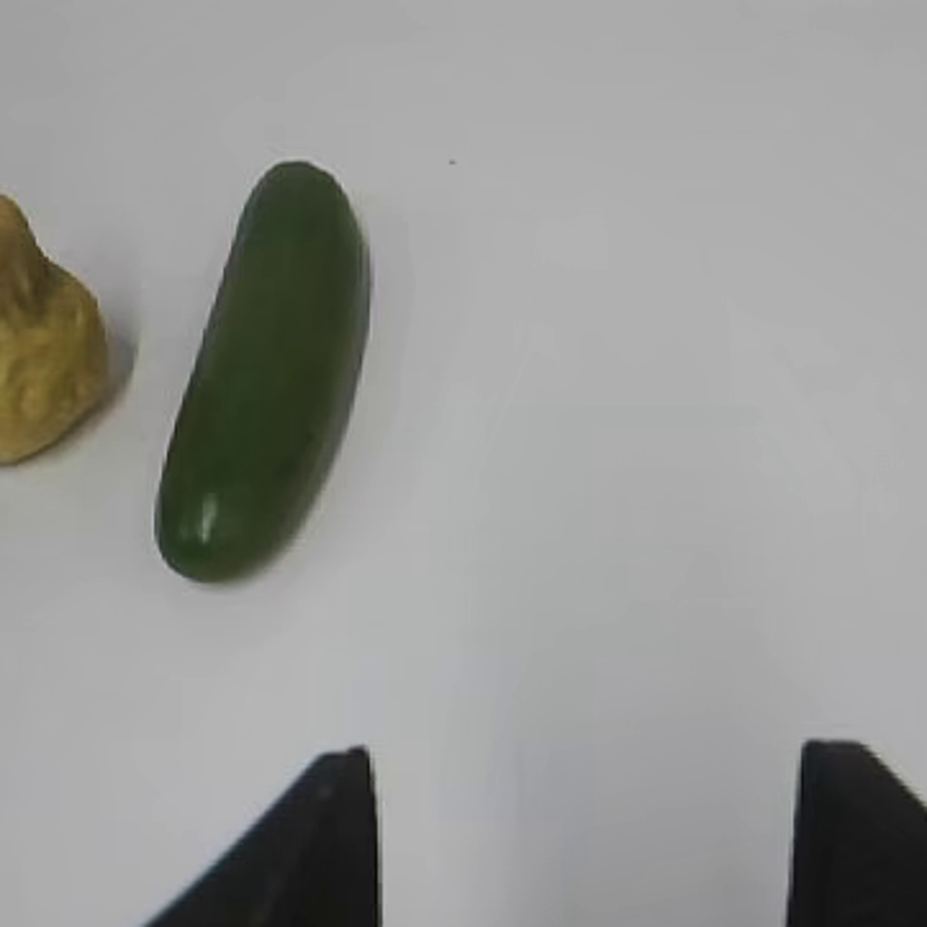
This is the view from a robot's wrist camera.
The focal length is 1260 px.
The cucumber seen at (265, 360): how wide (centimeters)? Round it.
Approximately 5 cm.
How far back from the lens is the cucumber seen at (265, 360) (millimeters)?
Approximately 413 mm.
